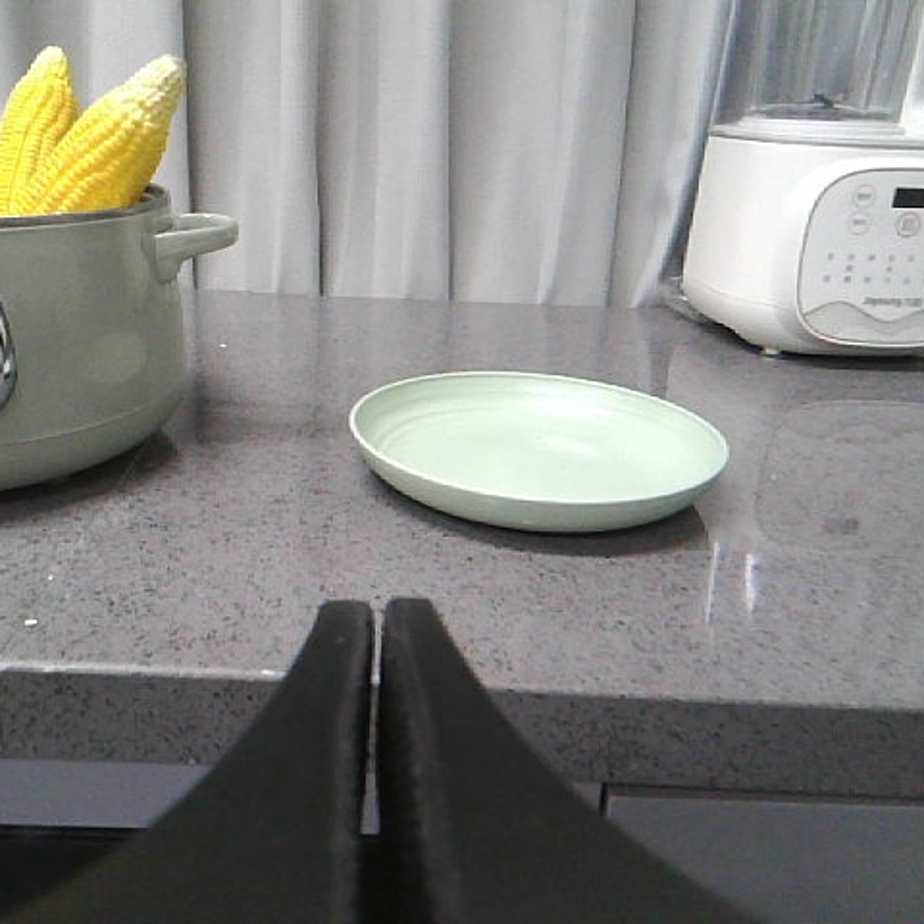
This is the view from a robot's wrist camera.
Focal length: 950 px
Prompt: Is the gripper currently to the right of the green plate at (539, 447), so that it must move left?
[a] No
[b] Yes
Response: [a] No

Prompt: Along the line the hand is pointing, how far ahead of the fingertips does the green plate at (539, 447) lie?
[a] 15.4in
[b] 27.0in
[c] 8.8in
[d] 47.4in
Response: [a] 15.4in

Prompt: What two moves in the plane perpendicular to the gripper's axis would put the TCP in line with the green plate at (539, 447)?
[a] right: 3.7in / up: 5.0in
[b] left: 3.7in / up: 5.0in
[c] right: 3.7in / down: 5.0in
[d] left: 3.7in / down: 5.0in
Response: [c] right: 3.7in / down: 5.0in

